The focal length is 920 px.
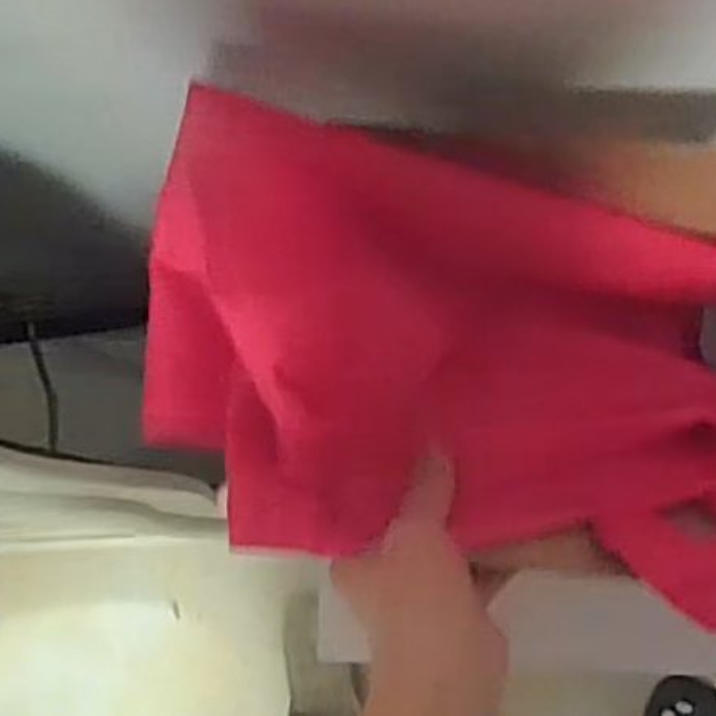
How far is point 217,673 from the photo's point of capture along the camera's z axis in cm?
113.3

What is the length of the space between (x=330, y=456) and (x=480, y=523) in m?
0.077

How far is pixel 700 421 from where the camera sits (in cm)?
42.7

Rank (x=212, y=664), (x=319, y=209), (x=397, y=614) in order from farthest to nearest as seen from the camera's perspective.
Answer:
(x=212, y=664), (x=319, y=209), (x=397, y=614)

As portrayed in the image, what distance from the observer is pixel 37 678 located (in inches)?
46.21

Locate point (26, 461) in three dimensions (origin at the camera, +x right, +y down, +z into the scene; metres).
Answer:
(-0.176, 0.057, 0.528)

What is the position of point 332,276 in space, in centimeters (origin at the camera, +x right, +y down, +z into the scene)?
(-1.0, -3.6, 41.4)

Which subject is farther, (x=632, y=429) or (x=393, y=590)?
(x=632, y=429)

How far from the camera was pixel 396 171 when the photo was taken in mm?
431

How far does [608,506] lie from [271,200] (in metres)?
0.207

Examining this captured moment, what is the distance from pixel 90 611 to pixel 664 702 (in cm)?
68.5

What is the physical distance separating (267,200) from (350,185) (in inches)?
1.75

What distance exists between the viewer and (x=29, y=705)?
1.175 m

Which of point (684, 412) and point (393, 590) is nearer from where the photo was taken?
point (393, 590)

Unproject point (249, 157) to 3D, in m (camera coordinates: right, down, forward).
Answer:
(-0.042, -0.081, 0.387)

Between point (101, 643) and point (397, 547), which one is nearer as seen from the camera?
point (397, 547)

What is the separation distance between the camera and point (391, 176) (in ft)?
1.410

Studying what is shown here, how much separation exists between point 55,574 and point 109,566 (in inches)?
2.57

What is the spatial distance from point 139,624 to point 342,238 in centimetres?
86.2

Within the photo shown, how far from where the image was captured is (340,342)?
417mm

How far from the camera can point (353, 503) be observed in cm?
42.2

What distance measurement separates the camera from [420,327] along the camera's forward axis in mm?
439

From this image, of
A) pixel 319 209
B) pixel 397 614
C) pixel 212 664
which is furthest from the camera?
pixel 212 664
